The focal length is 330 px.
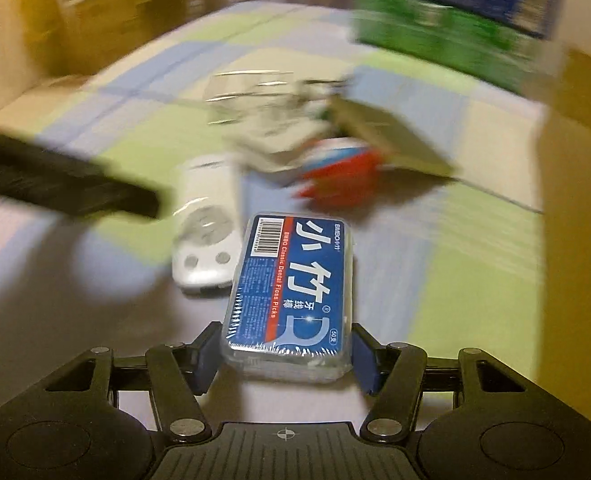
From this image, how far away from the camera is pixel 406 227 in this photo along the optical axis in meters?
0.215

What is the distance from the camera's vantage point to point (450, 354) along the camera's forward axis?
0.158m

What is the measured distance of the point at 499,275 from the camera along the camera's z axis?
0.190 metres

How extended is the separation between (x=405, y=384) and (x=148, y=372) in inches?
2.55

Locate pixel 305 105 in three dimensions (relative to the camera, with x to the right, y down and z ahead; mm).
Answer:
(9, -110, 262)

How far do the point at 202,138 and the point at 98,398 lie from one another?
0.257 meters

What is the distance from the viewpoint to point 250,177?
0.800ft

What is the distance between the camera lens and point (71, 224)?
216mm

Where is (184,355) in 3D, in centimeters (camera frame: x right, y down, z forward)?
(-3.4, 3.5, 9.5)

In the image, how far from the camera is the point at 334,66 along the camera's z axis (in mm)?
376

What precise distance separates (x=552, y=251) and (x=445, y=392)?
12.7 centimetres

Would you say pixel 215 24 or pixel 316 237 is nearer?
pixel 316 237

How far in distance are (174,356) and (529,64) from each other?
0.489m

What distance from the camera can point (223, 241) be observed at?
188 millimetres

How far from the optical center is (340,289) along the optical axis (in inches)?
5.42

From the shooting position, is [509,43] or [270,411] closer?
[270,411]

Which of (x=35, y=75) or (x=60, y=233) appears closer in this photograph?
(x=60, y=233)

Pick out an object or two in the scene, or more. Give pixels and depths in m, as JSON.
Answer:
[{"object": "blue floss-pick box", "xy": [290, 294], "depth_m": 0.135}]
